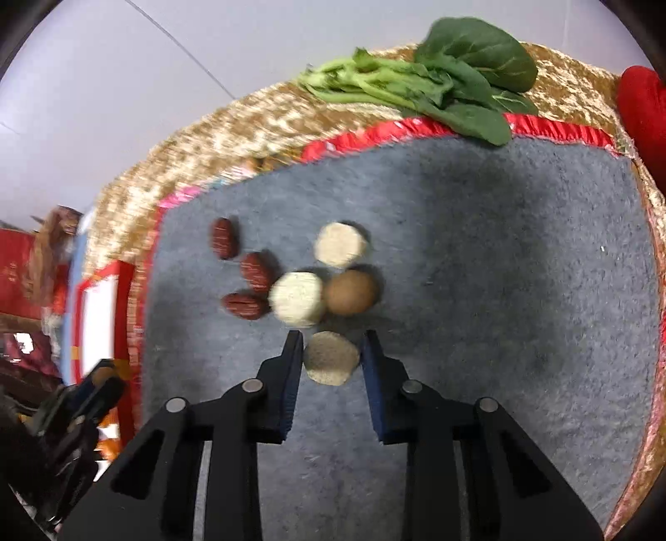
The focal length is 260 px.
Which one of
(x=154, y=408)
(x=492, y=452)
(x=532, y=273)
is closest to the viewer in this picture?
(x=492, y=452)

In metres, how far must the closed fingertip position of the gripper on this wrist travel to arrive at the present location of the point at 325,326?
0.015

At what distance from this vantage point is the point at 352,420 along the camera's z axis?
0.123 m

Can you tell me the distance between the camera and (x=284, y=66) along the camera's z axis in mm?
196

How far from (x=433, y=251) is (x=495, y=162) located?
6.4cm

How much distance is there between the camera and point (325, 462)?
0.388 ft

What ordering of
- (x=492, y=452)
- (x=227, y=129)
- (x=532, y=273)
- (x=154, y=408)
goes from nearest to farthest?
(x=492, y=452), (x=532, y=273), (x=154, y=408), (x=227, y=129)

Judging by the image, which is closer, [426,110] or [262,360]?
[426,110]

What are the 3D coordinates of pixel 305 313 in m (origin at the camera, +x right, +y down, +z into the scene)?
(-0.013, 0.020, 0.131)

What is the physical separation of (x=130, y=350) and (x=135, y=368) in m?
0.022

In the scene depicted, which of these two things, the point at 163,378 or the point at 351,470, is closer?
the point at 351,470

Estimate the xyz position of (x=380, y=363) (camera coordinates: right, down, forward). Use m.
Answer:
(0.020, 0.034, 0.095)

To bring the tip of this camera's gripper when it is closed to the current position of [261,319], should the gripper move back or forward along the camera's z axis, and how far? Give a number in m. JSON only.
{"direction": "forward", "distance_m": 0.026}

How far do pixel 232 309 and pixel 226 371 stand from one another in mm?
45

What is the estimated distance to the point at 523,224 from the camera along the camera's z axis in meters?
0.102

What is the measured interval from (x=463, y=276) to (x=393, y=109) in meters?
0.121

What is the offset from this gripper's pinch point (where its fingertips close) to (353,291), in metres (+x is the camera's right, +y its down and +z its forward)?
(0.010, -0.029, -0.008)

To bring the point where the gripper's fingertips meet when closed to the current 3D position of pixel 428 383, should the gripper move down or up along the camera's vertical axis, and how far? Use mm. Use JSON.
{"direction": "down", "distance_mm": 18}

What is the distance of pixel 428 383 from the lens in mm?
114

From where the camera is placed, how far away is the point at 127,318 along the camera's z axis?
0.707ft

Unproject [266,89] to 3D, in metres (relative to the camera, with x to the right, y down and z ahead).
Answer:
(-0.068, -0.200, 0.218)

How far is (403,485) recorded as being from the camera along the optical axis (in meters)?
0.099

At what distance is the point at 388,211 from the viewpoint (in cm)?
13.3

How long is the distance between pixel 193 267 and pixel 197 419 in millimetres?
144

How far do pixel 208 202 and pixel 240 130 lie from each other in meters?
0.079

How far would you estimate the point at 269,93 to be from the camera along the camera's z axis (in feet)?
0.695
